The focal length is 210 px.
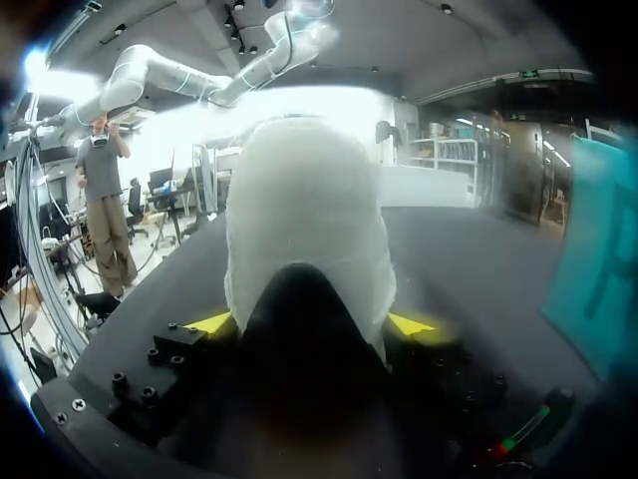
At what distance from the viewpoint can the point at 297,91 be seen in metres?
3.631

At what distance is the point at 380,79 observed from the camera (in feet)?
12.150

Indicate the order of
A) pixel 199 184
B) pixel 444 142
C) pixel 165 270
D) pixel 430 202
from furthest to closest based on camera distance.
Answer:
1. pixel 444 142
2. pixel 199 184
3. pixel 430 202
4. pixel 165 270

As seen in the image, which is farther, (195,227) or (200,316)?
(195,227)

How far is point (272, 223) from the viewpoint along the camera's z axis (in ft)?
0.257

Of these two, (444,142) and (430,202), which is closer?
(430,202)

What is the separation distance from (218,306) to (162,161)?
5.178m

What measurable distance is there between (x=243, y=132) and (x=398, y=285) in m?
1.937

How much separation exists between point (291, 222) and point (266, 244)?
0.044 feet

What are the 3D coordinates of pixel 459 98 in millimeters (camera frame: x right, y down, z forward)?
(3089, -3023, 2810)

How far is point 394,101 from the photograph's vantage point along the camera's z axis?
3.962m

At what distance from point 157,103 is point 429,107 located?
6.560m

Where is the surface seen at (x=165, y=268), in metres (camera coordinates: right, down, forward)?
(-0.186, 0.034, 0.220)

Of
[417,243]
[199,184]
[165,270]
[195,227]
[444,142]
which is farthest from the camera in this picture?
[444,142]

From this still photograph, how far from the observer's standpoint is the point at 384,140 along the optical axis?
428.7cm

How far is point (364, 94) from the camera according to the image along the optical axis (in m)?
3.841

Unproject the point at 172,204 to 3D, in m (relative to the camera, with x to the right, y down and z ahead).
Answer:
(-1.441, -0.395, 1.814)

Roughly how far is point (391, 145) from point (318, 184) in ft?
17.033

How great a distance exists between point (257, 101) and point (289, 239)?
469.6 centimetres

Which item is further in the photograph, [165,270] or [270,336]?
[165,270]

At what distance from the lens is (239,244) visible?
8.3 cm

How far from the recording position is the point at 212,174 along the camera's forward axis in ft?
6.762

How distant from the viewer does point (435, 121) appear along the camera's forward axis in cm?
384.6
